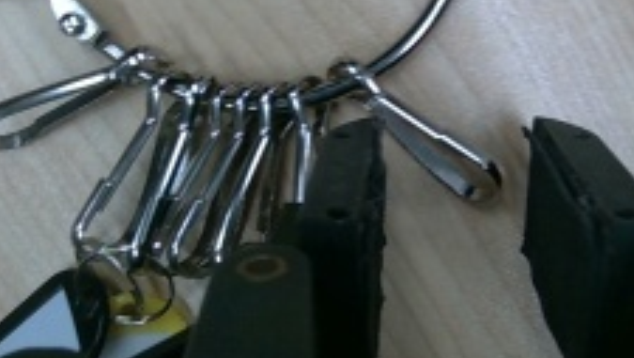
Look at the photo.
**Question:** At what distance from the camera does the spot at (491,71) appear? [m] Number only.
**Answer:** 0.115

**Question:** Distance of the spot at (238,204) from the lens? [m] Number only.
**Answer:** 0.122

**Question:** What is the depth value of the spot at (347,29)? [m] Number only.
**Answer:** 0.117

**Question:** Looking at this photo, is the spot at (139,195) farther from the camera than the spot at (595,179)? Write 1 for yes and 0 for no.
**Answer:** 1

**Question:** What's the depth to the spot at (181,66)? [m] Number only.
**Answer:** 0.122

**Question:** From where this photo was taken, how far away is the spot at (353,40)? [m] Number only.
**Answer:** 0.117

**Question:** How far do you reckon the spot at (347,29) is from the spot at (595,179)? [m] Number only.
**Answer:** 0.059

